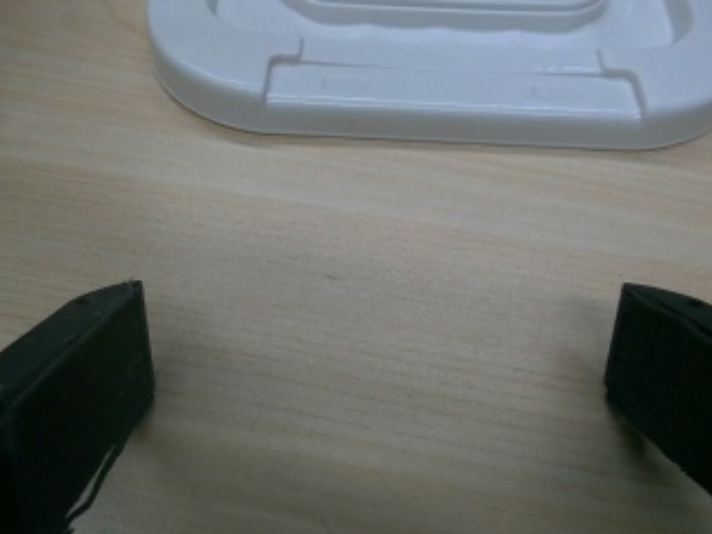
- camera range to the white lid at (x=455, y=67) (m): 0.132
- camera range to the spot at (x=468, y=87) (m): 0.123
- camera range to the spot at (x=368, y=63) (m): 0.132
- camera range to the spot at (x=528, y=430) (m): 0.095
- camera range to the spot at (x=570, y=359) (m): 0.102
